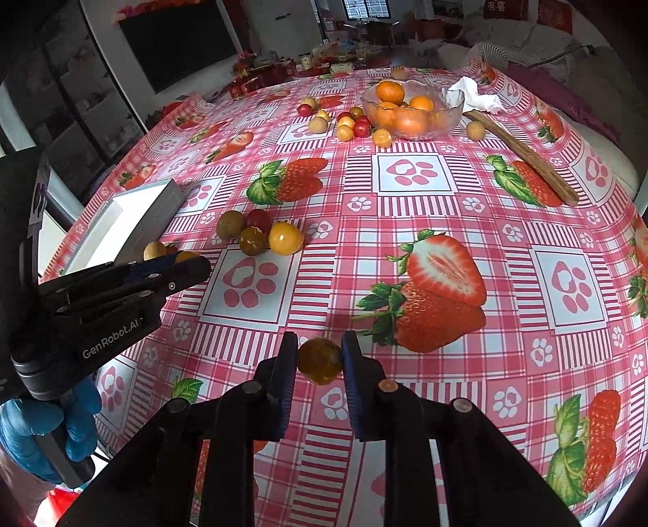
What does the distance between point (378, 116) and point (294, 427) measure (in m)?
0.28

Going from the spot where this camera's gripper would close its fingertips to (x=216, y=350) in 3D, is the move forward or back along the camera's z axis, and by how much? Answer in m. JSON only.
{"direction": "forward", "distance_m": 0.028}

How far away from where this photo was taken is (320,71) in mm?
1249

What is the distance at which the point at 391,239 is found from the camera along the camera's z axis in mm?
174

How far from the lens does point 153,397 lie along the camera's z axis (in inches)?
5.73

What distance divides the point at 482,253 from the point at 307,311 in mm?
129

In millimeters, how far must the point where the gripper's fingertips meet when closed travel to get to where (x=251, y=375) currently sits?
51

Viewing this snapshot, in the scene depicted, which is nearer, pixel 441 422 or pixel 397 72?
pixel 441 422

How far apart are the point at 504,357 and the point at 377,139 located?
0.23m

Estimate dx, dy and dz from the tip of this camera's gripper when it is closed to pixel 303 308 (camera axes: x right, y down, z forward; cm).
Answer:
(-1.0, -1.7, 3.1)

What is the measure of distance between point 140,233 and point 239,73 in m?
3.66

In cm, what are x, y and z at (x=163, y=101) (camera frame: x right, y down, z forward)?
(-153.8, -174.3, 165.5)

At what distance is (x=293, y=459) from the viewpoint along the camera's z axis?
0.360 ft

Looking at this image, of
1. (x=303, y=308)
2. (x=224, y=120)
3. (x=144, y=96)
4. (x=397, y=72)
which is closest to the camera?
(x=303, y=308)

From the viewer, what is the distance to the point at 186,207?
0.27m

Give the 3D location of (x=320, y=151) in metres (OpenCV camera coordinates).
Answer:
(0.004, -0.145, 0.262)

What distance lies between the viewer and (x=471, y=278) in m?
0.14

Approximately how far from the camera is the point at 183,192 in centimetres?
29.8

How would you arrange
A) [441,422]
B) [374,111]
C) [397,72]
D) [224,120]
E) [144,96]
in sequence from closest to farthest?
[441,422] → [374,111] → [397,72] → [224,120] → [144,96]

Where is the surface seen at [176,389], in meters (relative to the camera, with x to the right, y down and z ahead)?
(-0.102, 0.081, 0.146)

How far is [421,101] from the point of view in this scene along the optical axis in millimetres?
235

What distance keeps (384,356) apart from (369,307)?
0.106 feet

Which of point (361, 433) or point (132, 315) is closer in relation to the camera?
point (361, 433)

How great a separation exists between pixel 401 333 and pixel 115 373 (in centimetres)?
24.7

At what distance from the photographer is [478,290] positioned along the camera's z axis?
135 mm

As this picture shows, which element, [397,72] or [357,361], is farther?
[397,72]

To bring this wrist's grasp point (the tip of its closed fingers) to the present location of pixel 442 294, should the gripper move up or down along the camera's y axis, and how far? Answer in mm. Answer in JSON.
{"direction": "up", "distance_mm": 26}
